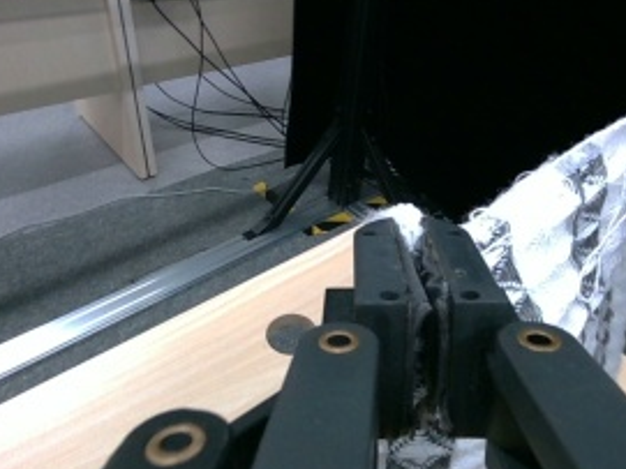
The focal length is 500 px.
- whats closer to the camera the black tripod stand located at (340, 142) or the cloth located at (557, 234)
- The nearer one is the cloth.
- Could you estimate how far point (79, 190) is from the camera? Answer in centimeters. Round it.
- Somewhere near 165 centimeters.
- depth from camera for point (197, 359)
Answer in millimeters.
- Estimated at 466 millimeters.
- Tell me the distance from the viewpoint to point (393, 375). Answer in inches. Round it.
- The depth is 3 inches.
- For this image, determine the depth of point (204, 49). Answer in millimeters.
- 1596 millimeters.
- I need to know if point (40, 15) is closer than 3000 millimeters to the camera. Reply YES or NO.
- YES
